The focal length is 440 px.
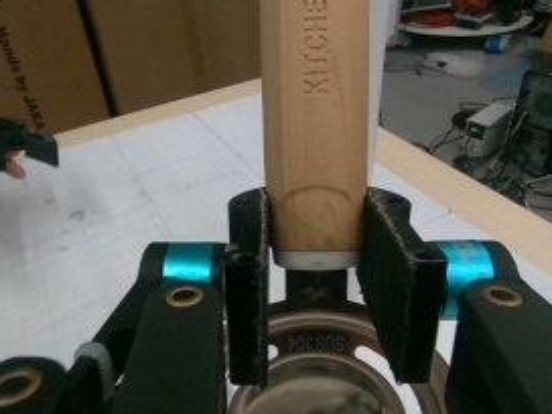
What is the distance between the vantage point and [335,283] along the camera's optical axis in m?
0.10

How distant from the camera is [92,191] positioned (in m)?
0.53

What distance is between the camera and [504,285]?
0.224 ft

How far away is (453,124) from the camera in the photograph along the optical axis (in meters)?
1.91

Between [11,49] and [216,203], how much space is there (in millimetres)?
1673

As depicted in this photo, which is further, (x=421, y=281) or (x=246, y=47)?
(x=246, y=47)

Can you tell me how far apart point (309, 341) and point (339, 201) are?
0.03 meters

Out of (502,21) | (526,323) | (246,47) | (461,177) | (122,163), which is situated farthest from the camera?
(502,21)

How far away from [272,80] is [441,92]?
2.31 metres

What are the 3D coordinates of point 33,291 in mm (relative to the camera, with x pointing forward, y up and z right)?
(398, -77, -221)

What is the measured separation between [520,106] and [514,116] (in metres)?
0.04

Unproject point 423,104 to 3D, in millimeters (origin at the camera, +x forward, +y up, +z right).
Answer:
(2100, 486, 697)

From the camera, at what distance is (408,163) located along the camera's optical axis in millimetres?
530

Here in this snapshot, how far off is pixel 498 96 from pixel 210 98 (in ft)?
5.92

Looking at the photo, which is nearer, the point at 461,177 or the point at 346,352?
the point at 346,352

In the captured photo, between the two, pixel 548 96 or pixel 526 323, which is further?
pixel 548 96

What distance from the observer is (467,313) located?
6.6 cm

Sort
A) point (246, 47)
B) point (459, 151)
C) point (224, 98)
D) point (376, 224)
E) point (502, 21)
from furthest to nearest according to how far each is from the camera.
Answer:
point (502, 21)
point (246, 47)
point (459, 151)
point (224, 98)
point (376, 224)

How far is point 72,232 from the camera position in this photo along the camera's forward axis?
465mm

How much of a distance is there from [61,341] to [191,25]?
1.83 m

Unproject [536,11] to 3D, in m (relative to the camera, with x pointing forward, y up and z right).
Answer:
(2.665, 1.181, 1.572)

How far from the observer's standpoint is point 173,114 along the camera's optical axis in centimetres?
71.2

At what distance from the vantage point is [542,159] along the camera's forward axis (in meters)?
1.51
